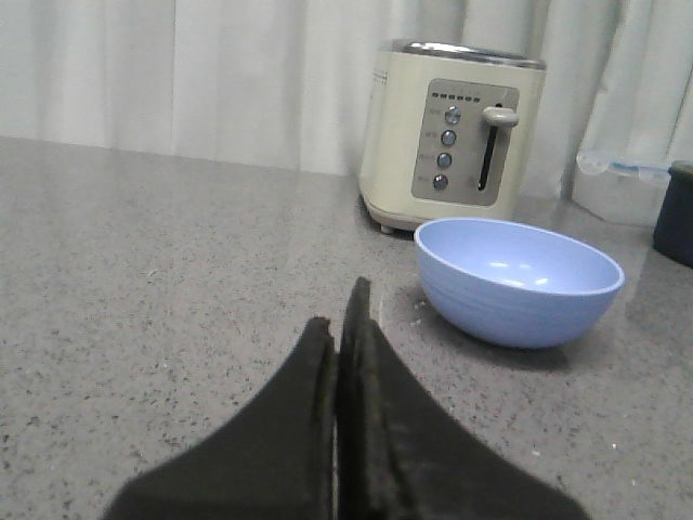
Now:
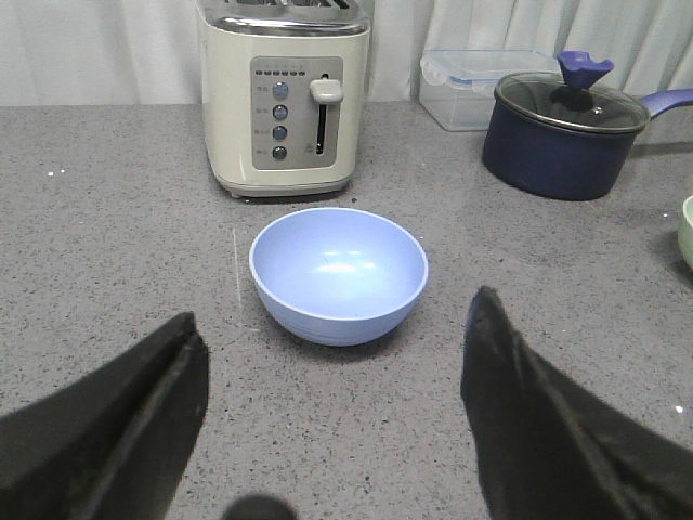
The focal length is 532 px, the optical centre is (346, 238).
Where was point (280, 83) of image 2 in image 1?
[454, 108]
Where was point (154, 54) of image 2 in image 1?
[321, 126]
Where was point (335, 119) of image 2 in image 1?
[501, 155]
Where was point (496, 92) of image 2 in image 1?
[672, 169]
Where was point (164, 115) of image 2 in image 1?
[319, 178]
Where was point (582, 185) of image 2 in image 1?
out of view
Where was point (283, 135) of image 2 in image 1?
[447, 164]
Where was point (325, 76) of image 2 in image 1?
[499, 105]
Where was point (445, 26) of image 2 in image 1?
[604, 127]
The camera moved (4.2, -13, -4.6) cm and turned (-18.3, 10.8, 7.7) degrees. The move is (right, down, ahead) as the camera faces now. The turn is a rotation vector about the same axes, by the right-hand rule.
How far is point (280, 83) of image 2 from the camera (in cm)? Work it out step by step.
Same point in image 1: (454, 108)
Lens distortion: small
Corrected for the turn = (454, 108) rotated by (18.3, -10.8, -7.7) degrees = (327, -99)
Parallax in y = -99 − 83 = -182 px
Pixels from centre = -99 − 238 = -337 px
Depth = (focal length × move down − pixels from centre × move ahead) / parallax = (532 × (-13) − (-337) × (-4.6)) / (-182) = (-6916 − 1550.2) / (-182) = -8466.2 / (-182) = 46.5 cm
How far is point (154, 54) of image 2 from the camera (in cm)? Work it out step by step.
Same point in image 1: (321, 126)
Lens distortion: small
Corrected for the turn = (321, 126) rotated by (18.3, -10.8, -7.7) degrees = (177, -66)
Parallax in y = -66 − 54 = -120 px
Pixels from centre = -66 − 238 = -304 px
Depth = (focal length × move down − pixels from centre × move ahead) / parallax = (532 × (-13) − (-304) × (-4.6)) / (-120) = (-6916 − 1398.4) / (-120) = -8314.4 / (-120) = 69.3 cm
